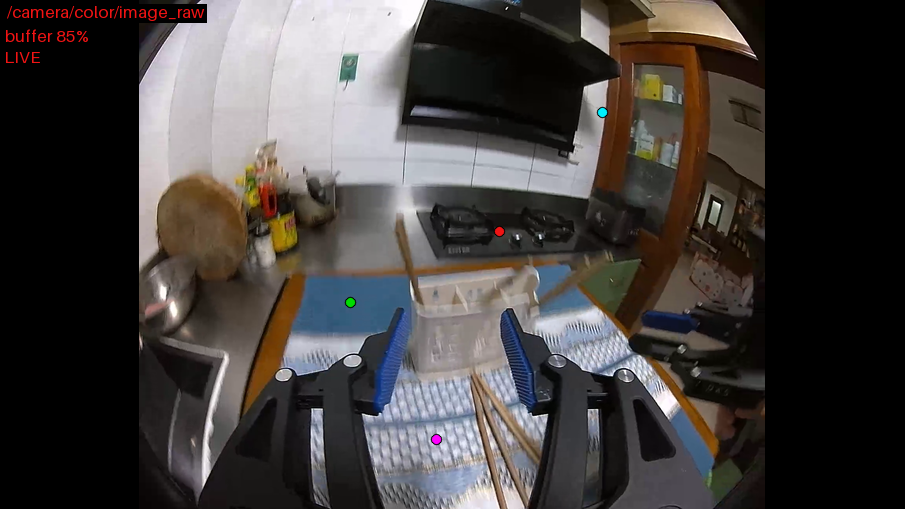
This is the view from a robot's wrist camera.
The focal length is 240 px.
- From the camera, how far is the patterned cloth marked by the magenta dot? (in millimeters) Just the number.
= 246
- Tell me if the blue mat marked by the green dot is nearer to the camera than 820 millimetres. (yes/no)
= Yes
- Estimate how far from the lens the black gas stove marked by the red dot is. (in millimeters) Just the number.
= 973
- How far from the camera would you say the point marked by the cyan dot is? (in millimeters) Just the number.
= 1117
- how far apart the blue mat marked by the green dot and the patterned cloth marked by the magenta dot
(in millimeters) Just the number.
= 314
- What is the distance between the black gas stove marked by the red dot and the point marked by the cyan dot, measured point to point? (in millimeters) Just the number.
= 1095
